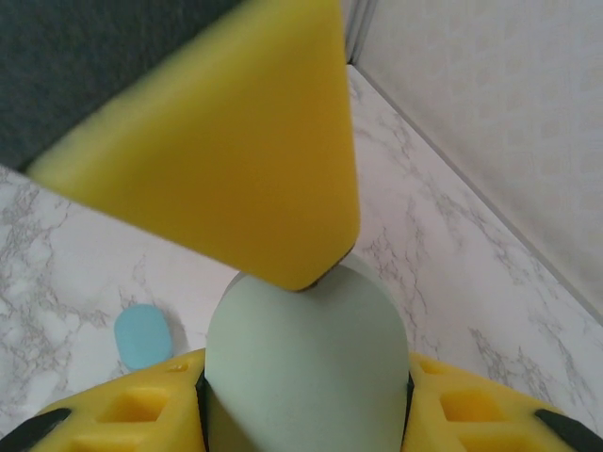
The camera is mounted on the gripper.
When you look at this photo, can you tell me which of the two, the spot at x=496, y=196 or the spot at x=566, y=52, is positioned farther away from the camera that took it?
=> The spot at x=496, y=196
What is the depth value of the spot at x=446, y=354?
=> Roughly 37.4 cm
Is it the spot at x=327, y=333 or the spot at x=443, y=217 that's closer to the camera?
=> The spot at x=327, y=333
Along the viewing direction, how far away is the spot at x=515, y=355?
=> Roughly 39.0 cm
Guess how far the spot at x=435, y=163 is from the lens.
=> Roughly 59.0 cm
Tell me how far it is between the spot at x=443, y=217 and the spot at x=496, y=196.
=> Roughly 12.9 cm
